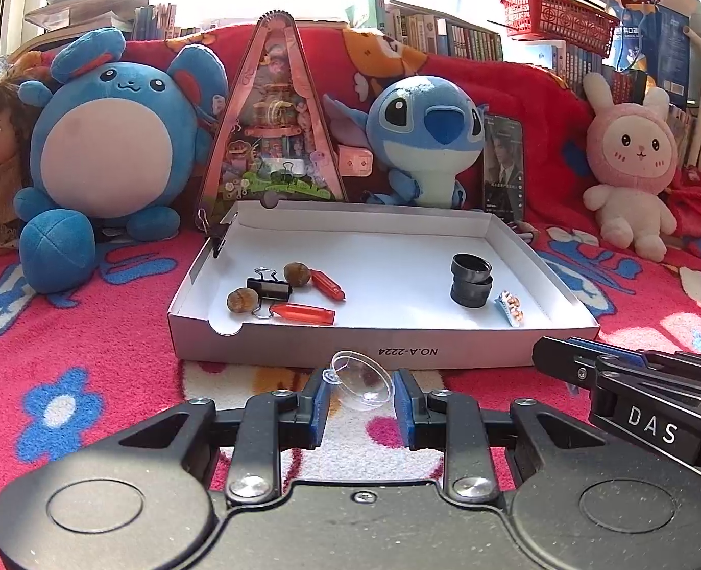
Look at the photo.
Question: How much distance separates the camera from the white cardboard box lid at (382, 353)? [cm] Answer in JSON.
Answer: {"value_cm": 23.1}

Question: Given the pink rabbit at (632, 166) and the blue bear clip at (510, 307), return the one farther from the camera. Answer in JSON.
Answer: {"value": "pink rabbit"}

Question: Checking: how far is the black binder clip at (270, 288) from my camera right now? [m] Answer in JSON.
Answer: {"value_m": 0.287}

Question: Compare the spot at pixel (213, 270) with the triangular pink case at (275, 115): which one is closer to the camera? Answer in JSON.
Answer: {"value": "spot at pixel (213, 270)"}

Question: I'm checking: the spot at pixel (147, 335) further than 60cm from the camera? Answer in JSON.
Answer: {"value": false}

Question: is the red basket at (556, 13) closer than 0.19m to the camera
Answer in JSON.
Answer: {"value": false}

